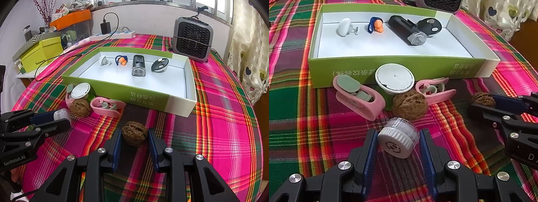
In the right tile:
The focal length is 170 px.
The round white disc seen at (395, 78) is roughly three centimetres across.
